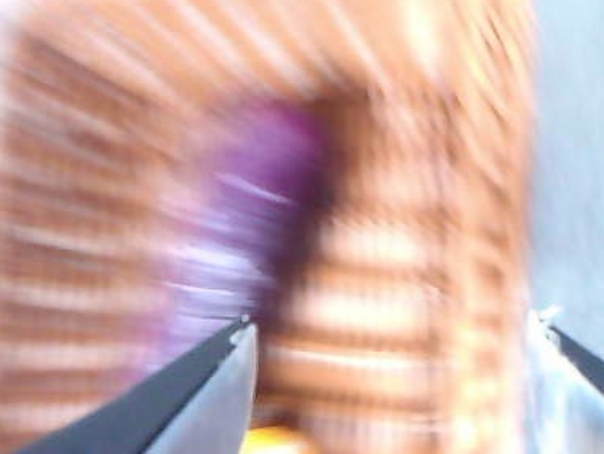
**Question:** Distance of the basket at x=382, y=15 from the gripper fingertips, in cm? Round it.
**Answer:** 12 cm

